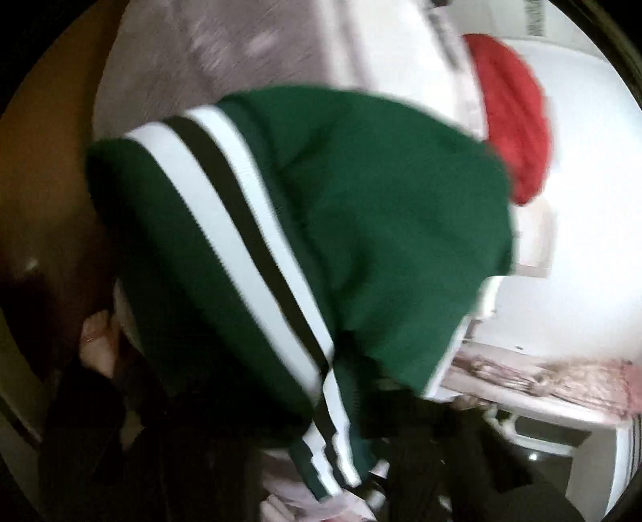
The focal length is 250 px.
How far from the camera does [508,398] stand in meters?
1.208

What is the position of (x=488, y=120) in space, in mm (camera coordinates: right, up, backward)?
(751, 678, -764)

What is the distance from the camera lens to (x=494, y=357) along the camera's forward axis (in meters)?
1.467

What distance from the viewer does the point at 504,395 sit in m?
1.236

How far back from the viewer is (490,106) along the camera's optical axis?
0.731 metres

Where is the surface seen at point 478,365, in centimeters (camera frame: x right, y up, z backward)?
(113.2, -66.3, -142.6)

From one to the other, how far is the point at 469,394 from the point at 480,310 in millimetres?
1268

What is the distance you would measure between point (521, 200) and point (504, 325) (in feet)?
3.846

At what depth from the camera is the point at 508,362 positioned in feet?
4.602

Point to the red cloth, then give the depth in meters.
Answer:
(513,133), 0.773 meters

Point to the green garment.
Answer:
[361, 224]

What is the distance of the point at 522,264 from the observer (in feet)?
4.828

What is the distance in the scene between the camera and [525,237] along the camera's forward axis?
1.384 meters

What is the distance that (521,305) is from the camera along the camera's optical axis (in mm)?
1603
